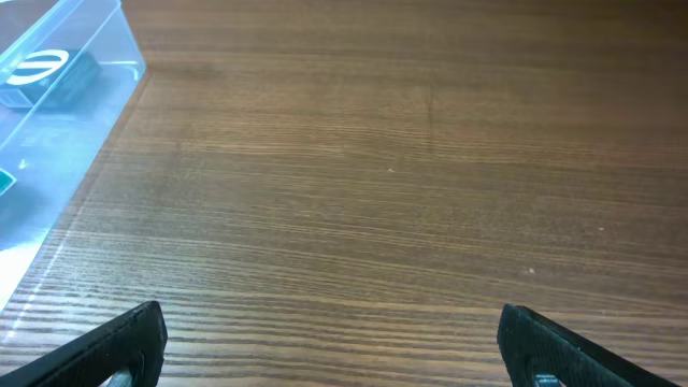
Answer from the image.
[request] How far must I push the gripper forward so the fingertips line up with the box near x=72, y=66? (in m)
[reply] It's 0.196 meters.
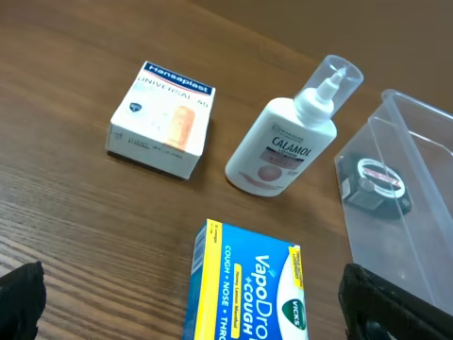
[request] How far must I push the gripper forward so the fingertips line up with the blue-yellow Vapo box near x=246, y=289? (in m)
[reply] It's 0.078 meters.
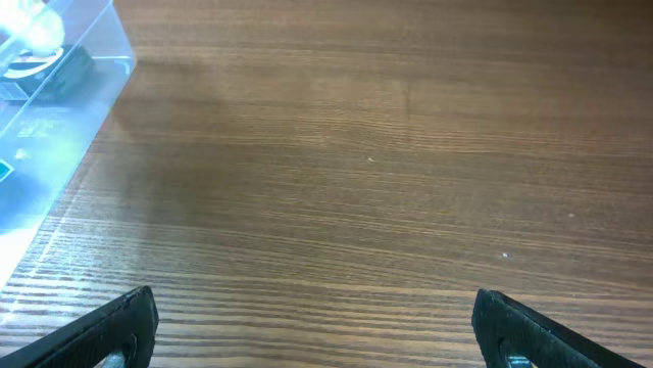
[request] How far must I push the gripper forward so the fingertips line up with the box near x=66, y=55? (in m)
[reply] It's 0.196 meters.
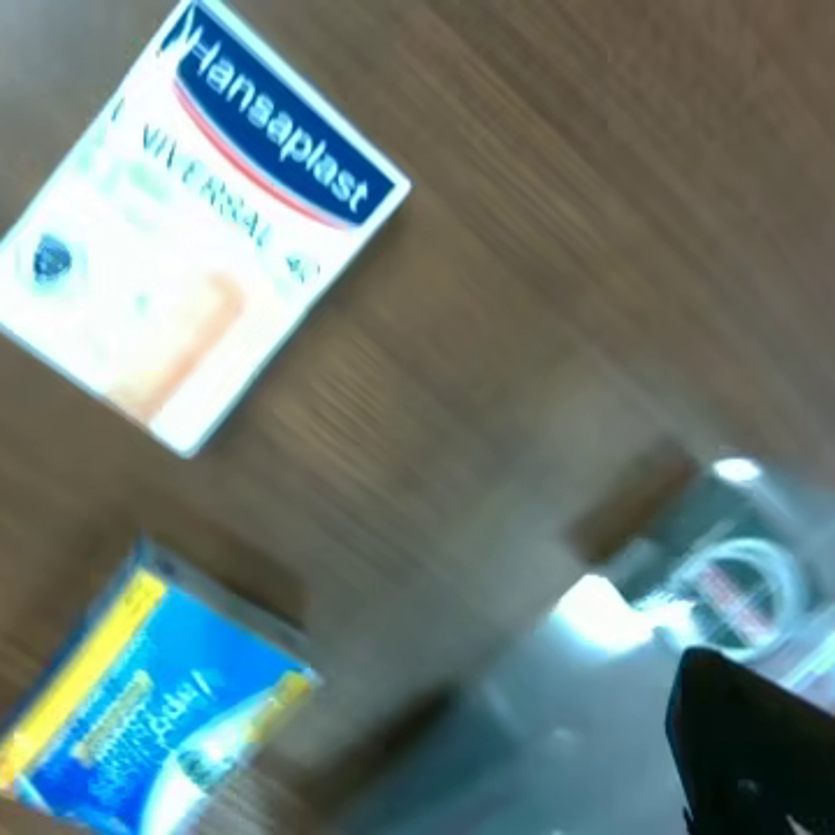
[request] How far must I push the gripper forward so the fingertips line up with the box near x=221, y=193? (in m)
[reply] It's 0.149 meters.
